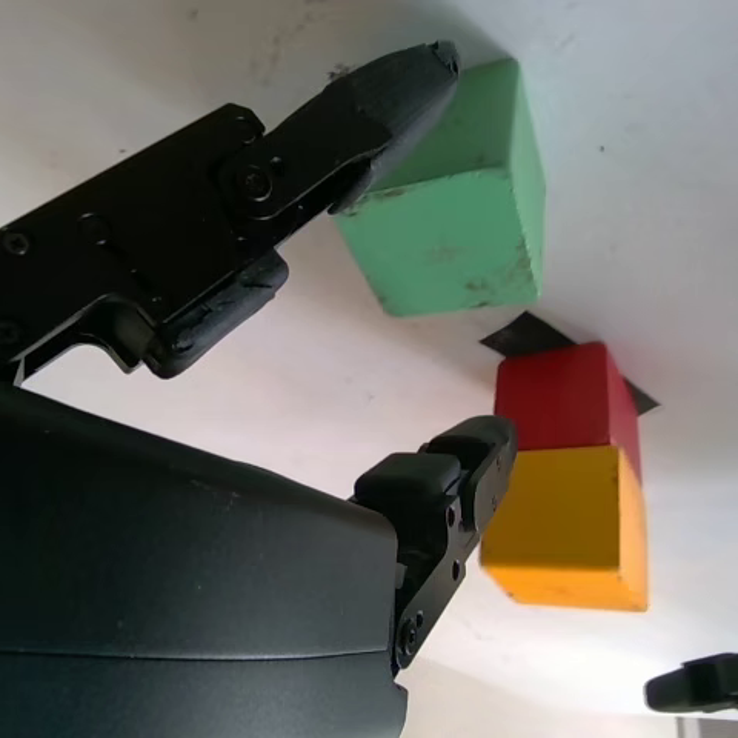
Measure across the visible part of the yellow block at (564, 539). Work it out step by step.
Real span: about 5.7 cm
Edges: (564, 449), (564, 605)
Span in pixels = 605 - 449 = 156 px
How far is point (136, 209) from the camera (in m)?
0.082
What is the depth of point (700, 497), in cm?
32.6
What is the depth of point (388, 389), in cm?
31.0
